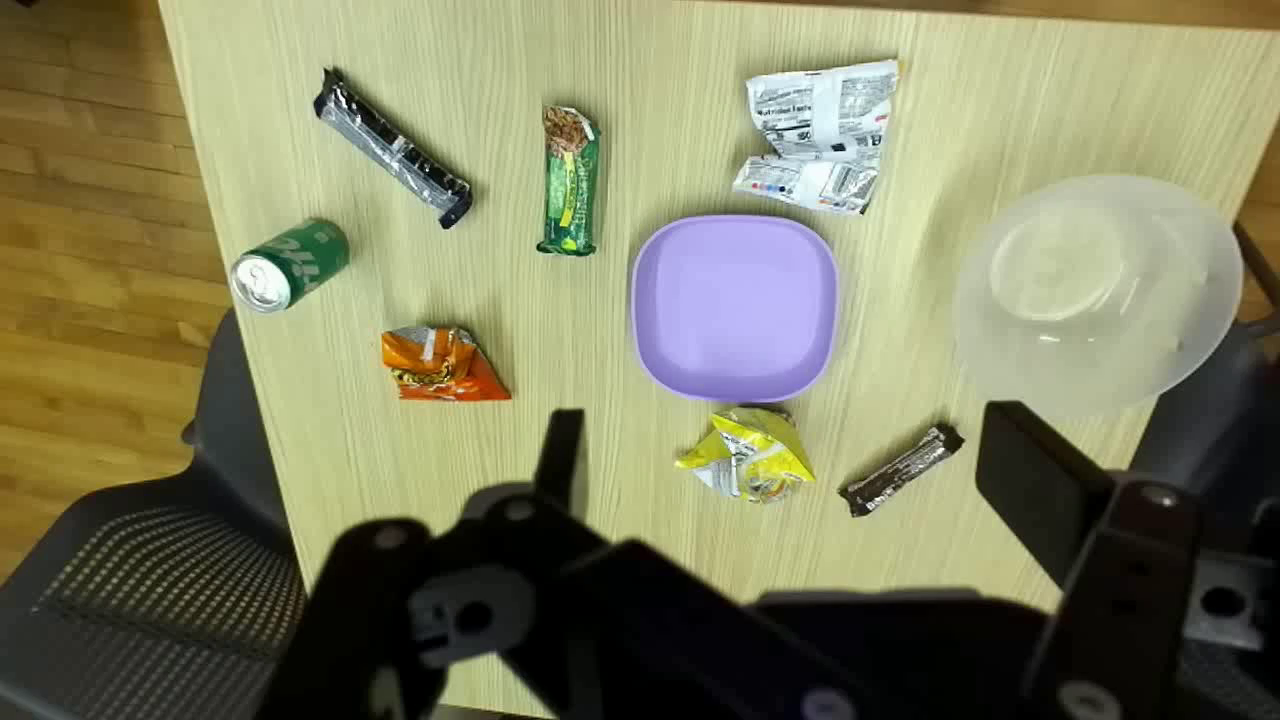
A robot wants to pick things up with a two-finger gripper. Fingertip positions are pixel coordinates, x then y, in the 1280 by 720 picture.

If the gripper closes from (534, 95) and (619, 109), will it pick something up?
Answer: No

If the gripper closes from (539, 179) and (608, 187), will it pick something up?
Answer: Yes

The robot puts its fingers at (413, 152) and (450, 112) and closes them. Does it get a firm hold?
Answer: No

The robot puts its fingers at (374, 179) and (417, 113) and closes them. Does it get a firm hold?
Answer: Yes

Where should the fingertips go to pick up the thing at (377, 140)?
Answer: [[380, 178], [422, 124]]

